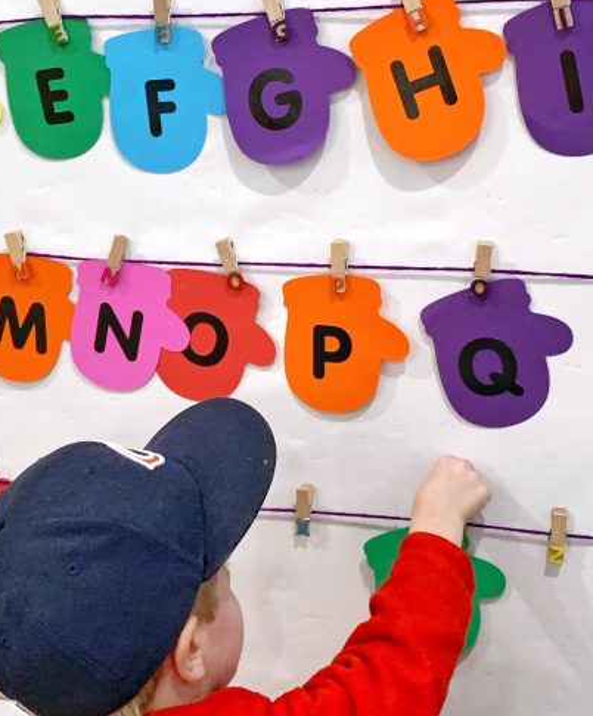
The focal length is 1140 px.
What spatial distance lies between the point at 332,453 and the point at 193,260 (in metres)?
0.22

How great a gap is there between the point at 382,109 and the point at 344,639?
0.50m

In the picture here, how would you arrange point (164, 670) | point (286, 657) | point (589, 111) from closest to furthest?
point (164, 670)
point (589, 111)
point (286, 657)

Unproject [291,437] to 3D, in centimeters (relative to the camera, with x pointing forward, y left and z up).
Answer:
(107, 1, -7)

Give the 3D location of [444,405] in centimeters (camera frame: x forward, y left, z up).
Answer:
(103, -13, -4)

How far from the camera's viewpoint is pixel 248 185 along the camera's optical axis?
1.02 meters

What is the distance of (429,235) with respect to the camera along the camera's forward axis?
1.00m

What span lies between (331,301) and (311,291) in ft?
0.06

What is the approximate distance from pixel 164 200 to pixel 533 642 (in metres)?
0.53

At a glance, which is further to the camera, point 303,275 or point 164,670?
point 303,275

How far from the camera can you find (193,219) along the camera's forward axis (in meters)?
1.05

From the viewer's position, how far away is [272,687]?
3.76 feet

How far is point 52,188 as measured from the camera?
3.51 feet

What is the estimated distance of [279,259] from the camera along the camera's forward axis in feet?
3.40

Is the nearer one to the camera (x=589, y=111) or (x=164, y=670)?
(x=164, y=670)

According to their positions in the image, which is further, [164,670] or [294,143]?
[294,143]

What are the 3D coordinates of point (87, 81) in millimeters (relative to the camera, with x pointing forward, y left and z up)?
(1028, 191, 252)

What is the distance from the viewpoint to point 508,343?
1.01m

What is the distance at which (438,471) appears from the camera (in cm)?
102

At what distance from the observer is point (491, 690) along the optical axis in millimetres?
1093

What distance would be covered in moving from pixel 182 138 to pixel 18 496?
389 mm

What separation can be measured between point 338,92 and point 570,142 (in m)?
0.20

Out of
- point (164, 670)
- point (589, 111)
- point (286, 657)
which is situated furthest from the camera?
point (286, 657)
